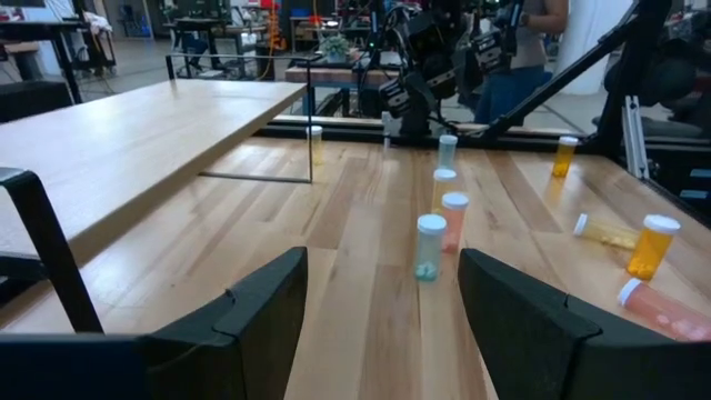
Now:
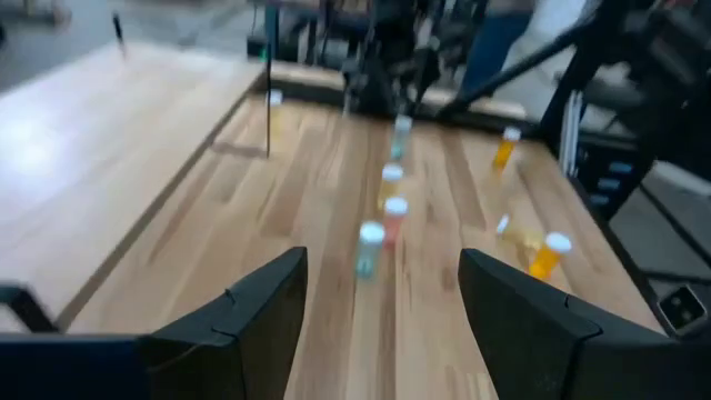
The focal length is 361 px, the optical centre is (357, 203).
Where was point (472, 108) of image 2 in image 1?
[517, 131]
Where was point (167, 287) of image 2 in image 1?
[205, 298]
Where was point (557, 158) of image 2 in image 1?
[625, 166]
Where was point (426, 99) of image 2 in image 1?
[466, 126]
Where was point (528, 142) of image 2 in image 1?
[586, 156]
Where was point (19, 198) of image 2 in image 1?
[55, 161]
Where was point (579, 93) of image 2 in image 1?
[634, 98]
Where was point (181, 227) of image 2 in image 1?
[223, 243]
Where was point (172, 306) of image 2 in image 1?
hidden
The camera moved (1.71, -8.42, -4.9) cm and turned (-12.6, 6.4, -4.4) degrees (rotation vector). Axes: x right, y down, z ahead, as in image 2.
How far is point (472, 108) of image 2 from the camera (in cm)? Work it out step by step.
In image 1: (517, 131)
Lens distortion: small
With the camera's turn undone = (517, 131) rotated by (12.6, -6.4, 4.4) degrees = (488, 60)
Shift in y = 60 − 108 = -48 px
Pixels from centre = 60 − 203 = -143 px
Depth = (focal length × move down − pixels from centre × move ahead) / shift = (361 × (-8.42) − (-143) × (-4.9)) / (-48) = (-3039.62 − 700.7) / (-48) = -3740.32 / (-48) = 77.9 cm
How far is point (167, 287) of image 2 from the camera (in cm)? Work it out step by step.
In image 1: (205, 298)
Lens distortion: small
With the camera's turn undone = (205, 298) rotated by (12.6, -6.4, 4.4) degrees = (156, 206)
Shift in y = 206 − 287 = -81 px
Pixels from centre = 206 − 203 = 3 px
Depth = (focal length × move down − pixels from centre × move ahead) / shift = (361 × (-8.42) − 3 × (-4.9)) / (-81) = (-3039.62 − (-14.7)) / (-81) = -3024.92 / (-81) = 37.3 cm
